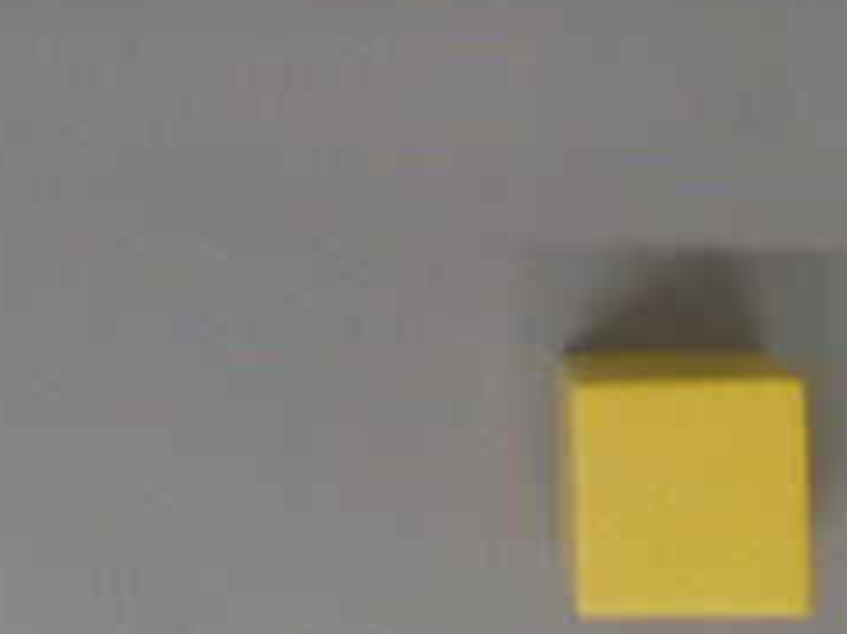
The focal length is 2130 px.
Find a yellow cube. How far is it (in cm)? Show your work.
Pixel: (680, 446)
Edges: (565, 483), (806, 483)
Span in pixels = 806 - 565 = 241 px
Real span ≈ 4.5 cm
Depth = focal length × real span / span in pixels = 2130 × 4.5 / 241 = 39.8 cm
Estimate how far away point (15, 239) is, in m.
0.44
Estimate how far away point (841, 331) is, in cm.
44.4
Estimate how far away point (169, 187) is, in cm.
44.3
